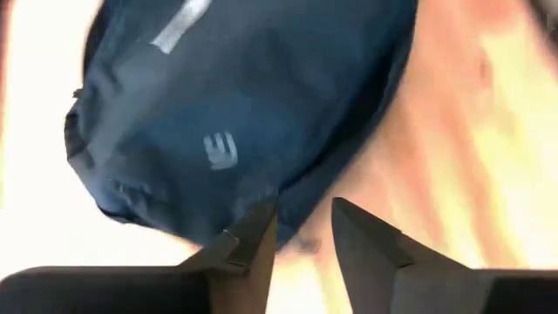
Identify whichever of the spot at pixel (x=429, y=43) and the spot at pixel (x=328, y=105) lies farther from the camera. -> The spot at pixel (x=429, y=43).
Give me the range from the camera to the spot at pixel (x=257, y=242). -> 2.6 inches.
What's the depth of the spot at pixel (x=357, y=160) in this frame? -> 12.0 inches.
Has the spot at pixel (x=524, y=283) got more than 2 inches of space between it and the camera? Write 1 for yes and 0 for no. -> 0
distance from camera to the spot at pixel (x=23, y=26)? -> 19.6 inches.
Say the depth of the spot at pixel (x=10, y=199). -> 15.8 inches.
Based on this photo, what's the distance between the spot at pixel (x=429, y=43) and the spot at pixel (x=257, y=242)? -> 13.5 inches.
